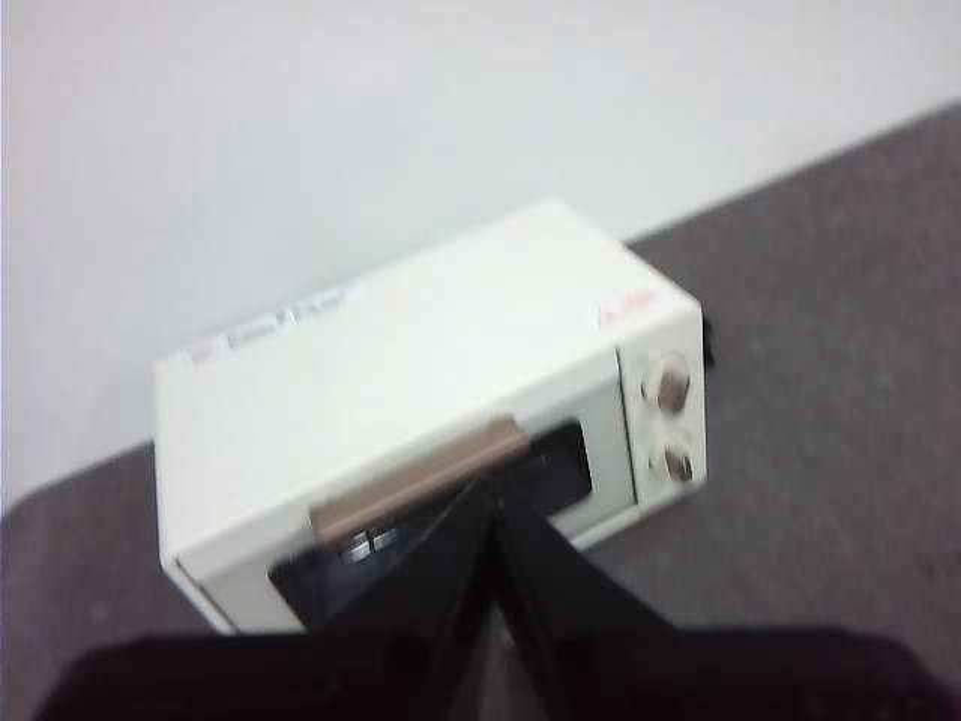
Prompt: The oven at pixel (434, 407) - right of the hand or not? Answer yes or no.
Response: No

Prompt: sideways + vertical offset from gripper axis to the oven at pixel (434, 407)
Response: Left: 37 millimetres; down: 105 millimetres

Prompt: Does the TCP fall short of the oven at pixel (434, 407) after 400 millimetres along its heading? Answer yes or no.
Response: No

